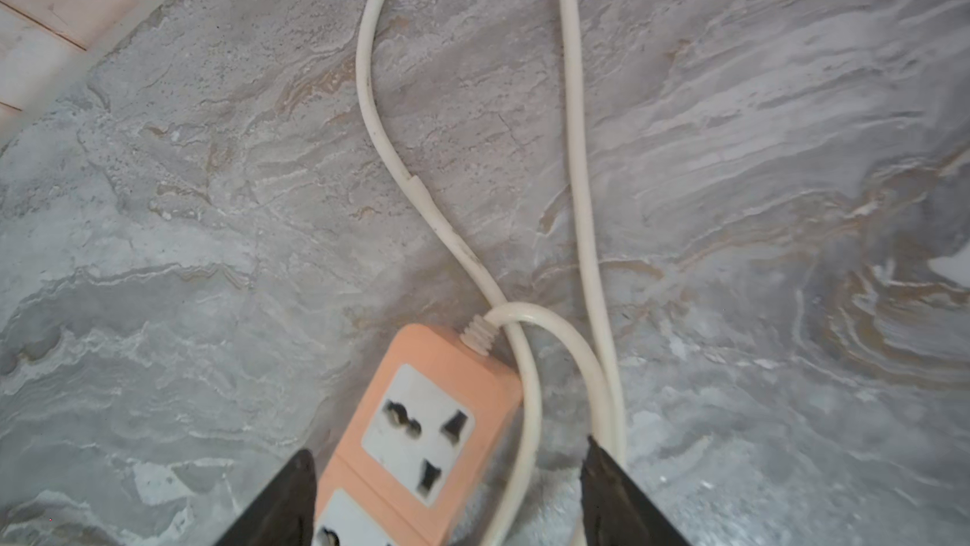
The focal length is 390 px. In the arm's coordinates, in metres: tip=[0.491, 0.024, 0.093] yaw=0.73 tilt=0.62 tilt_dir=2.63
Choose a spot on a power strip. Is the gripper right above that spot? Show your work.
Power strip: at (431, 353)
Spot straight below the gripper: (481, 420)
Error right in the picture ≈ -0.020 m
Error up in the picture ≈ 0.020 m
Picture right, in the arm's axes = (cos(yaw), sin(yaw)) = (cos(0.73), sin(0.73)) = (0.745, 0.667)
Picture up, in the arm's axes = (-sin(yaw), cos(yaw)) = (-0.667, 0.745)
Move = error right × picture right + error up × picture up = -0.020 × (0.745, 0.667) + 0.020 × (-0.667, 0.745) = (-0.028, 0.002) m
Target = tip + move = (0.491, 0.024) + (-0.028, 0.002) = (0.463, 0.026) m
Distance to move = √((-0.028)² + 0.002²) = 0.028 m
Lined up (within 0.02 m)? 0.028 ≥ 0.02, so no
